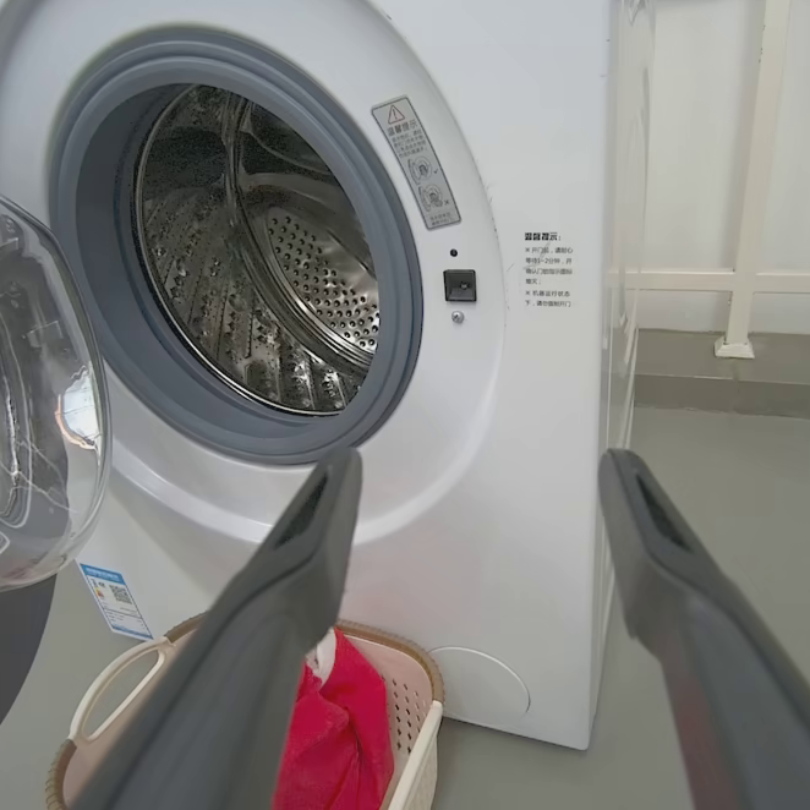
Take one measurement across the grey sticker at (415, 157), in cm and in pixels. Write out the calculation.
Real size ≈ 8.1 cm
Opposite edges: (389, 101), (447, 225)
Size in pixels = √((447 - 389)² + (225 - 101)²) = 137 px
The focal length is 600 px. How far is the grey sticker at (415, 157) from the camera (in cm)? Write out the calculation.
Depth = focal length × real size / size in pixels = 600 × 8.1 / 137 = 35.5 cm
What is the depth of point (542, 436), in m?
0.415
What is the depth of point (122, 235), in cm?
53.4
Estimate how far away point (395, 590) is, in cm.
53.2
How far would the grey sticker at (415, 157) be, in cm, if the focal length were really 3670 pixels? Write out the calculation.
Depth = focal length × real size / size in pixels = 3670 × 8.1 / 137 = 217.0 cm
